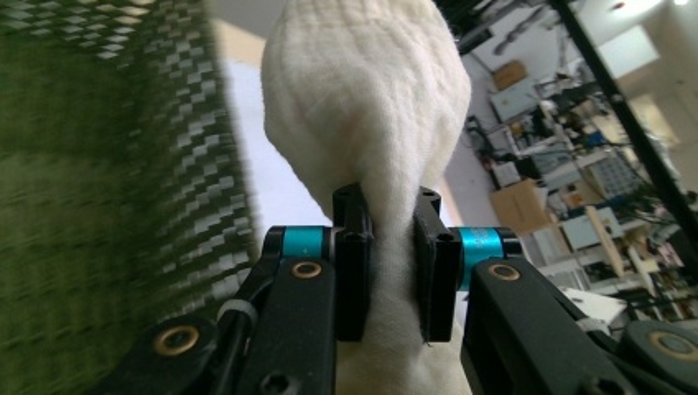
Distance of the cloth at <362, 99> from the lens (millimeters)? 97 mm
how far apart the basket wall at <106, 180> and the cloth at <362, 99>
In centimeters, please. 20.6 cm
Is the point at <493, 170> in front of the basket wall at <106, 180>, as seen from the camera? no
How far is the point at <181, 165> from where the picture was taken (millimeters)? 198 mm
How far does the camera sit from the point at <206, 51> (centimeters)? 19.2 cm
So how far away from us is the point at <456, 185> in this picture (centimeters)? 270.8 cm
